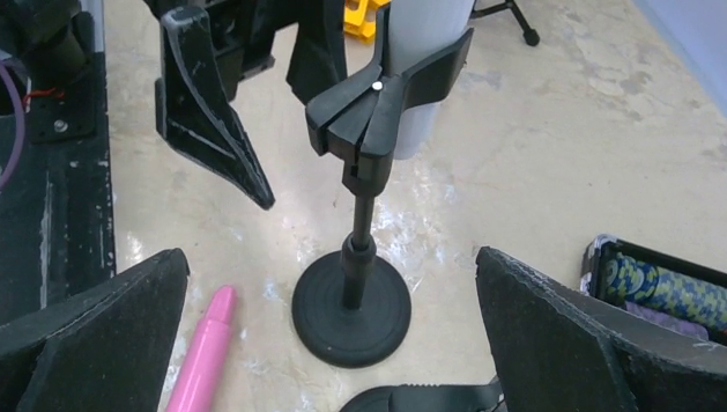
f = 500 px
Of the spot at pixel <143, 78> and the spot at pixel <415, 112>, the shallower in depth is the spot at pixel <415, 112>.
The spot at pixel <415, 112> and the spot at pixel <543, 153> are 0.37 meters apart.
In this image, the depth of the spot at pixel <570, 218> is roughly 0.53 meters.
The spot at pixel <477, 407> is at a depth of 0.18 meters.
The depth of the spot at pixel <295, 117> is 0.57 meters.
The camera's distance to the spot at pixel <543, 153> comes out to 0.57 meters.
